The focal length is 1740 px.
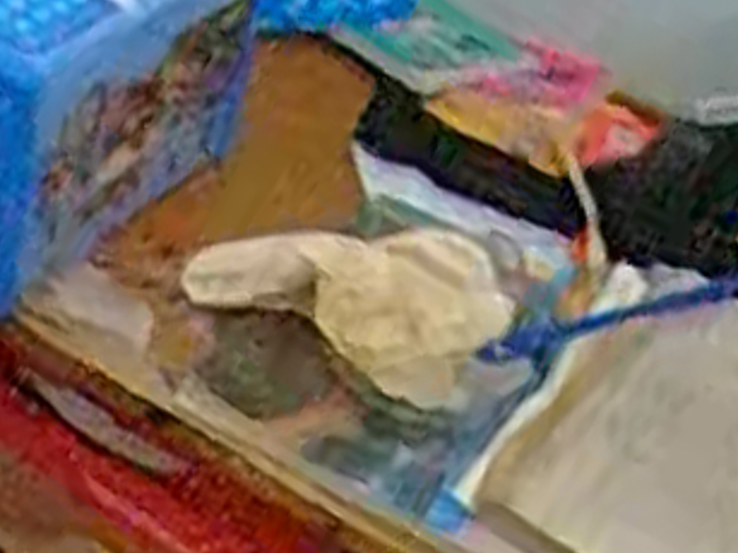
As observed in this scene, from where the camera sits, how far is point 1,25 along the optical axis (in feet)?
2.23

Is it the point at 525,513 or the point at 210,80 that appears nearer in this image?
the point at 525,513

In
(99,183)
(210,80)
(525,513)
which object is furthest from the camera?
(210,80)

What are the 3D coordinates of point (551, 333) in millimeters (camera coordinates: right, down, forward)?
(71, 22, 689)

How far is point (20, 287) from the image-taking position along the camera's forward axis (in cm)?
71.2

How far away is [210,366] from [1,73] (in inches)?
5.84

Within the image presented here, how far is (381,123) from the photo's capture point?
932 millimetres

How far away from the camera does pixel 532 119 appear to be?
912mm

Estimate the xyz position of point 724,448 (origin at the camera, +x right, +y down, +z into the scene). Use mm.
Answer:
(125, 61, 625)

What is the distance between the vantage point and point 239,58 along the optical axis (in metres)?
0.84

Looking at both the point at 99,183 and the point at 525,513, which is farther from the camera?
the point at 99,183

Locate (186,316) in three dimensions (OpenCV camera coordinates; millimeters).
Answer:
(-78, 17, 739)

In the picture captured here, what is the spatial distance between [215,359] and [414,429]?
0.316 ft

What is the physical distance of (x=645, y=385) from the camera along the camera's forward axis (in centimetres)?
64.4

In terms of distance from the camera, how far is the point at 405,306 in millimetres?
697

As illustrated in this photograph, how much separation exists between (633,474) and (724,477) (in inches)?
1.23

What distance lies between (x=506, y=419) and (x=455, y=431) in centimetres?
2.2

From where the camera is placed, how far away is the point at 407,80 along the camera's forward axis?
928 millimetres

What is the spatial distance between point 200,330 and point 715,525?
231 millimetres

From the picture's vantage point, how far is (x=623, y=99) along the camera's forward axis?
90.8 centimetres

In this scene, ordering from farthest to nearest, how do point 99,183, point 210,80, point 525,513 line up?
1. point 210,80
2. point 99,183
3. point 525,513

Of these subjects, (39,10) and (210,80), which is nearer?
(39,10)

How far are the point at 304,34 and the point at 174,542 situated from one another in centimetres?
33.3
